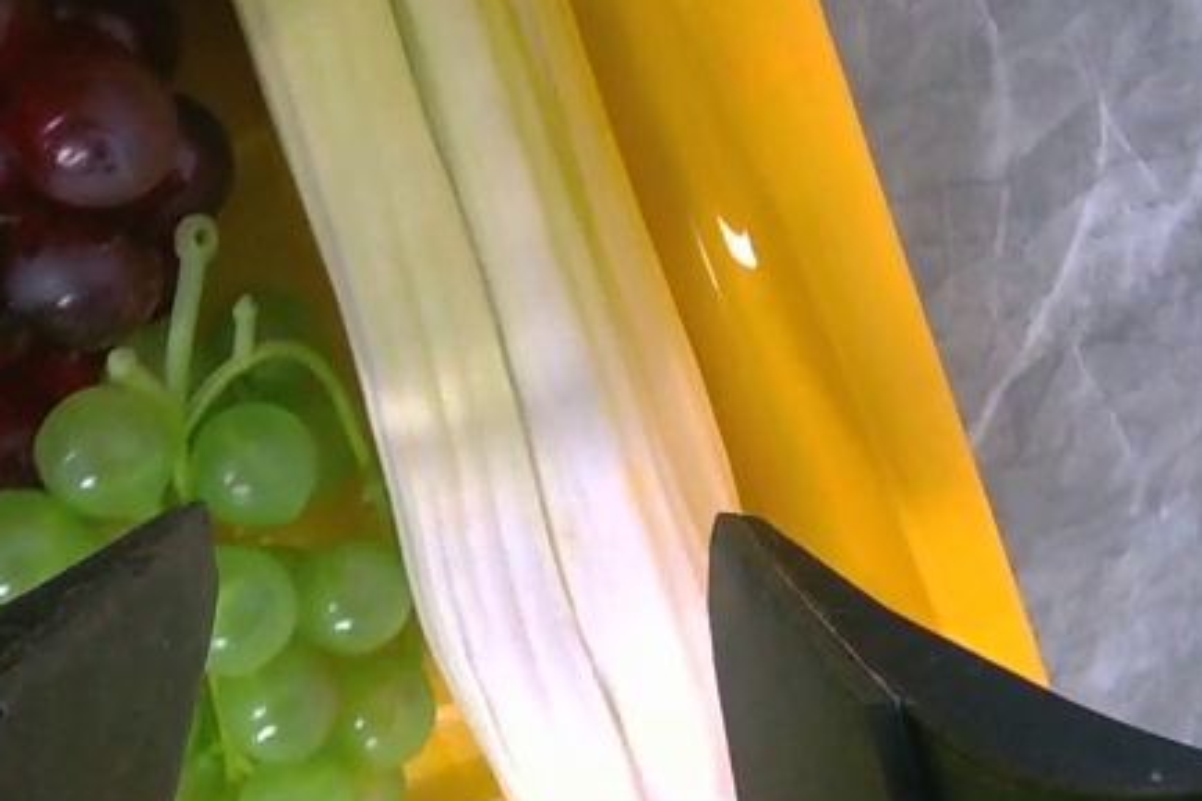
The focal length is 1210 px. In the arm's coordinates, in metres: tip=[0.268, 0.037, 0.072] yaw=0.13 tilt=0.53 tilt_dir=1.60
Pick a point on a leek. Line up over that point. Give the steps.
Leek: pixel (477, 281)
Going straight down, the gripper lands at: (459, 456)
Error right in the picture: about 0.002 m
Error up in the picture: about 0.026 m
Picture right, in the arm's axes = (cos(yaw), sin(yaw)) = (cos(0.13), sin(0.13)) = (0.992, 0.130)
Picture up, in the arm's axes = (-sin(yaw), cos(yaw)) = (-0.130, 0.992)
Move = error right * picture right + error up * picture up = 0.002 * (0.992, 0.130) + 0.026 * (-0.130, 0.992) = (-0.001, 0.026) m
Target = tip + move = (0.268, 0.037) + (-0.001, 0.026) = (0.267, 0.063) m
Distance to move = sqrt((-0.001)^2 + 0.026^2) = 0.026 m
Already lined up (within 0.02 m)? 0.026 >= 0.02, so no
